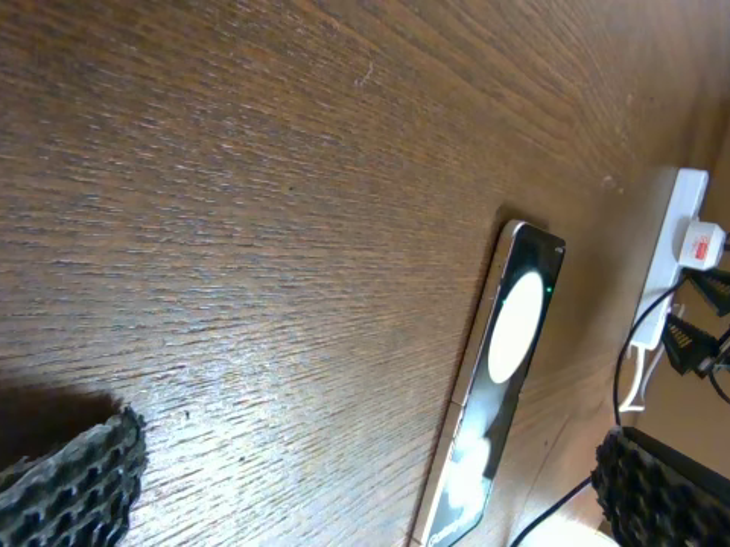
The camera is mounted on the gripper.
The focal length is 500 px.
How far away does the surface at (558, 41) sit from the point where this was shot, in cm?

21.4

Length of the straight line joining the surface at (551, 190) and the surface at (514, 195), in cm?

4.5

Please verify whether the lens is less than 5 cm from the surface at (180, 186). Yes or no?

No.

